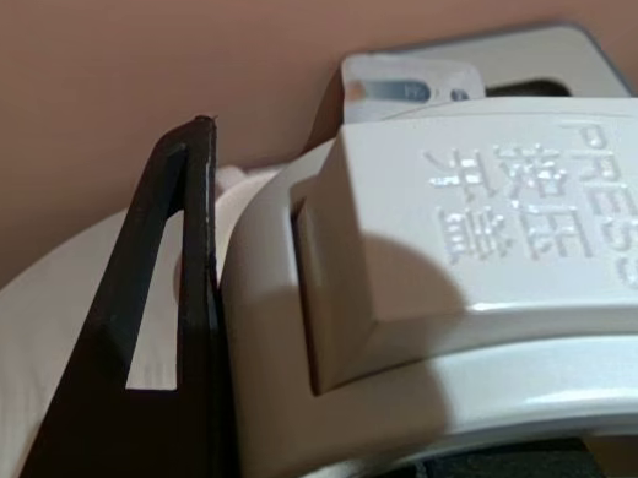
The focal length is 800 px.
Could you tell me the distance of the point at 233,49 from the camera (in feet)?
1.566

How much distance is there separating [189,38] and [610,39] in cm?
32.7

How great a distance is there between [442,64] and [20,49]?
0.856 ft

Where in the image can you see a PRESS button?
(515, 239)

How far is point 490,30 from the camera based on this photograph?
0.550 metres

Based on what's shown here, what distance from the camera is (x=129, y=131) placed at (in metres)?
0.505

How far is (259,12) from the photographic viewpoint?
461 millimetres

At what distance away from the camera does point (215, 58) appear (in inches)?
18.81

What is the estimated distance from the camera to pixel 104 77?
0.458 m

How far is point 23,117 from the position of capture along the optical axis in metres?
0.459

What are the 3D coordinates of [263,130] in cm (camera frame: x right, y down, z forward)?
(-4.0, -7.6, 55.1)

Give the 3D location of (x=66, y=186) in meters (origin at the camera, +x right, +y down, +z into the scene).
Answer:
(-0.172, -0.036, 0.527)

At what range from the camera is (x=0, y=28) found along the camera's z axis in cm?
40.1
